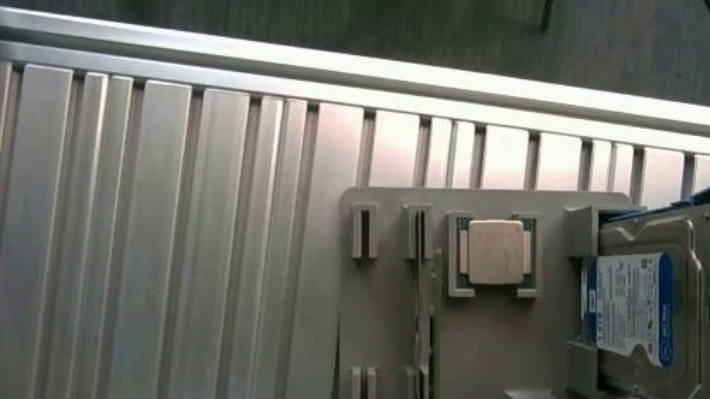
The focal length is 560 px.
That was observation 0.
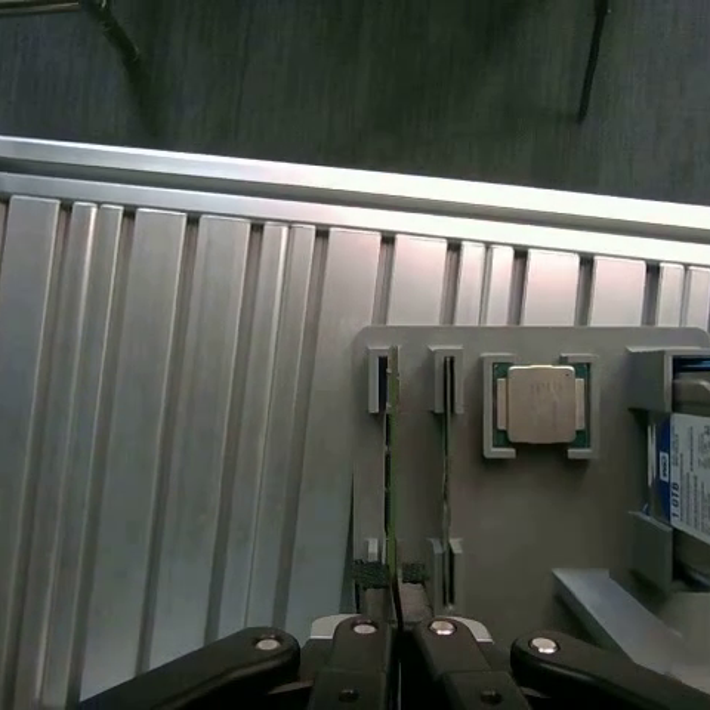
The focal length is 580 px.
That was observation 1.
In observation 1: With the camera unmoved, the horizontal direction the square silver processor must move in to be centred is left.
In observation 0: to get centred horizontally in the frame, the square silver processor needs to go left.
